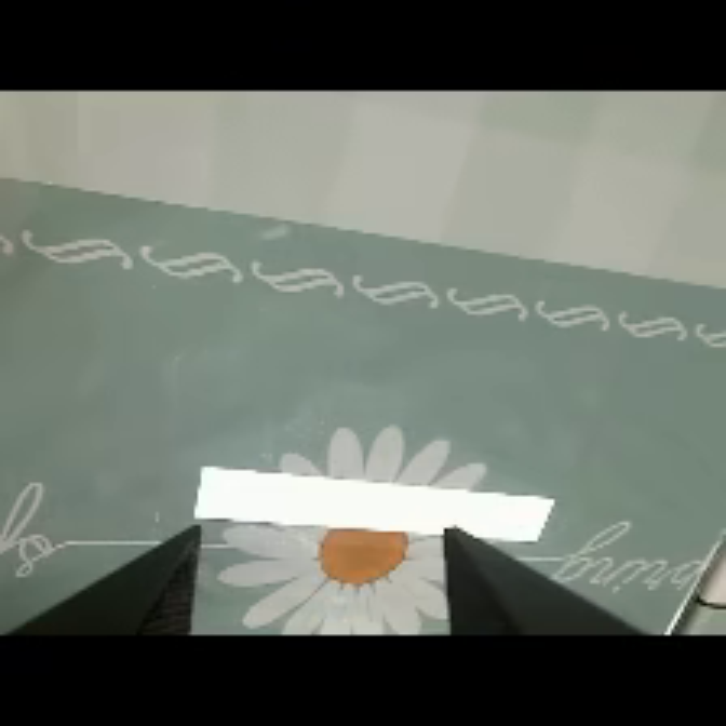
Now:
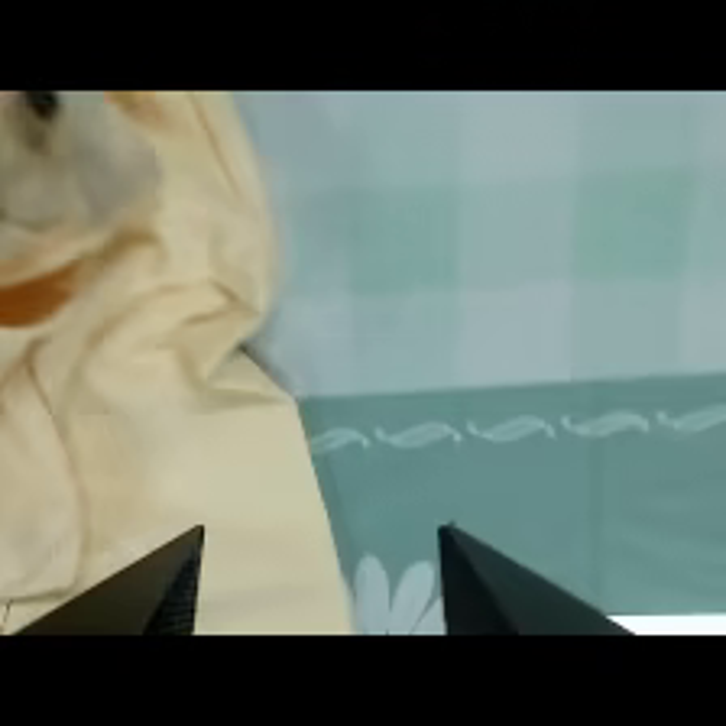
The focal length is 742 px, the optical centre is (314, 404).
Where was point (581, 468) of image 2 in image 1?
[590, 364]
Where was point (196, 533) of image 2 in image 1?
on the gripper
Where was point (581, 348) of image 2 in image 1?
[632, 247]
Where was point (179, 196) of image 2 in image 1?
out of view
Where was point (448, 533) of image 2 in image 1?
on the gripper
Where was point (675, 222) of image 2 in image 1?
out of view
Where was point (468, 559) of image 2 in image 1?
on the gripper
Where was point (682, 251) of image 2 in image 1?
out of view
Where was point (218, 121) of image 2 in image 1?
out of view
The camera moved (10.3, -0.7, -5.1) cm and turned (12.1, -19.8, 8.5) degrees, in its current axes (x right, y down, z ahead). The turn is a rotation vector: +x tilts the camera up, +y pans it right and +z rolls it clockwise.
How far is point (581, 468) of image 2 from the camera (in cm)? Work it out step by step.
In image 1: (590, 364)
Lens distortion: small
Without the rotation = (590, 364) rotated by (-12.1, 19.8, -8.5) degrees = (944, 459)
Disparity in x = 944 − 581 = 363 px
Pixels from centre = 944 − 314 = 630 px
Depth = (focal length × move right − pixels from centre × move ahead) / disparity = (742 × 10.3 − 630 × (-5.1)) / 363 = (7642.6 − (-3213)) / 363 = 10855.6 / 363 = 29.9 cm
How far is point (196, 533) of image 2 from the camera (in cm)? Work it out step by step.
In image 1: it moves with the camera, so can't triangulate
Estimated depth ≈ 18.7 cm
